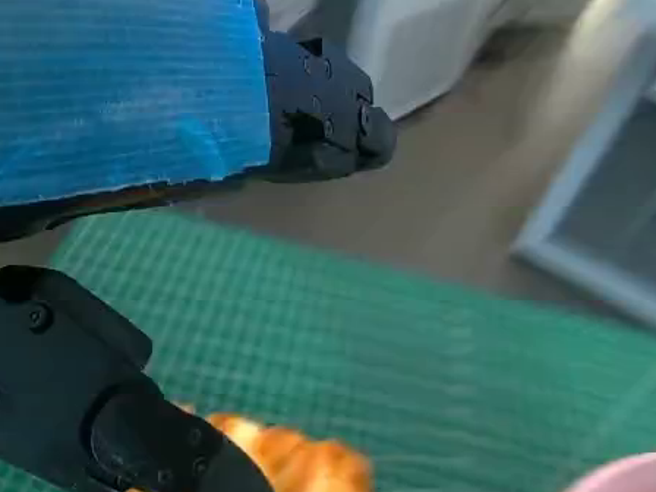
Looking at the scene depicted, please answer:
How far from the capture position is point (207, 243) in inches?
15.21

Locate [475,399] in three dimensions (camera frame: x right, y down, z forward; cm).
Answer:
(8.5, 8.9, 34.3)

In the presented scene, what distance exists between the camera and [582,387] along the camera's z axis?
0.366 m

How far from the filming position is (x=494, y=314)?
15.63 inches

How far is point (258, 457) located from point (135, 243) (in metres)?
0.186

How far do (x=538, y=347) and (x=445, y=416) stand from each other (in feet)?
0.303

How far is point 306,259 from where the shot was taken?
39.6 cm

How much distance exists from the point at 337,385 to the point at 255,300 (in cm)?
7.5

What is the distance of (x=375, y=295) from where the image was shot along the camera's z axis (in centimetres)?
38.6

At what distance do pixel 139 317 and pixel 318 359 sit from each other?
0.357ft

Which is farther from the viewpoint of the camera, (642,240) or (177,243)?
(642,240)

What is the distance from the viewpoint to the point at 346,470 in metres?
0.253

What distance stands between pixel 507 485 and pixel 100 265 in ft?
0.877

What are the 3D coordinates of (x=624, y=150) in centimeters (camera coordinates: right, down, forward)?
(55.1, -17.9, 112.6)

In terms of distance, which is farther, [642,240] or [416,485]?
[642,240]

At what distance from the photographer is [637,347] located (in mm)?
401

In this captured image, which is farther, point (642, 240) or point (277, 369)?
point (642, 240)

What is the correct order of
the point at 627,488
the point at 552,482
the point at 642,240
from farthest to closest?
the point at 642,240 → the point at 552,482 → the point at 627,488

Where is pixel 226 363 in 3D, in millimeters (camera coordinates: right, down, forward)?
(-58, 67, 323)

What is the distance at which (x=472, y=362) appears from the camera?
1.188 ft

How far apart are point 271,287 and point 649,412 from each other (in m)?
0.242

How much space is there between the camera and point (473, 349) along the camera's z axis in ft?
1.215

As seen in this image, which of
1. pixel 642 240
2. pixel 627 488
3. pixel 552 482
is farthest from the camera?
pixel 642 240
